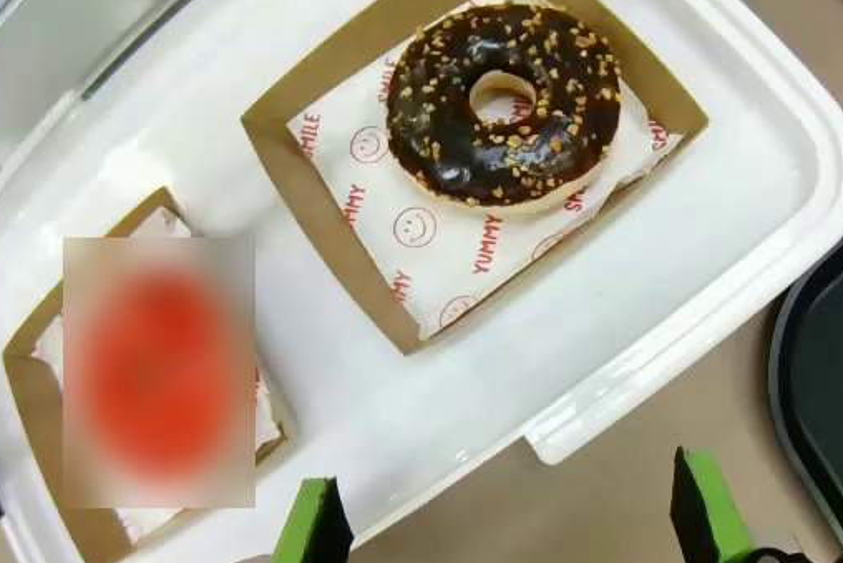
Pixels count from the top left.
**Question:** Would you mind estimating how wide the donut at (531, 50) is?
**Answer:** Just about 90 mm.

